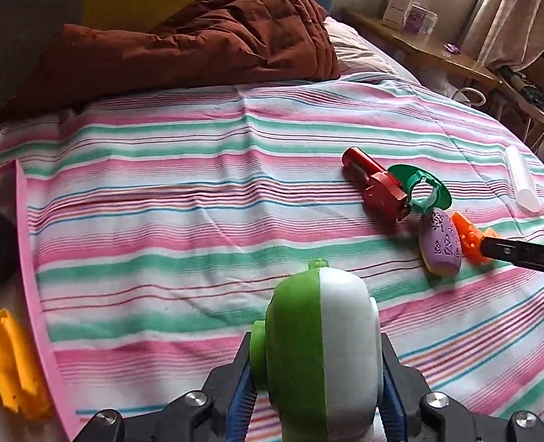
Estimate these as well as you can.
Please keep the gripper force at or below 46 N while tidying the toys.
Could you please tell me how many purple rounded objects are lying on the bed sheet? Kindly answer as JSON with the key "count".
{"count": 1}
how much further back is point 410,9 compared to point 153,30
Measure in cm. Roughly is fine.
45 cm.
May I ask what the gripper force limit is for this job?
The gripper force limit for this job is 46 N.
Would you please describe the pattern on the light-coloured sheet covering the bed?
Pink, green, blue and white stripes
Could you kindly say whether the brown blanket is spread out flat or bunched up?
The brown blanket is bunched up at the far side of the bed.
Next, the distance between point 363,339 and the brown quilt seen at 201,41. Measure in cm. Roughly is fine.
41 cm.
Need depth of the brown quilt seen at 201,41 from the camera. Measure in cm. Roughly is fine.
36 cm.
How much distance separates the camera from point 74,321? Measure in cm. Roughly is fine.
17 cm.
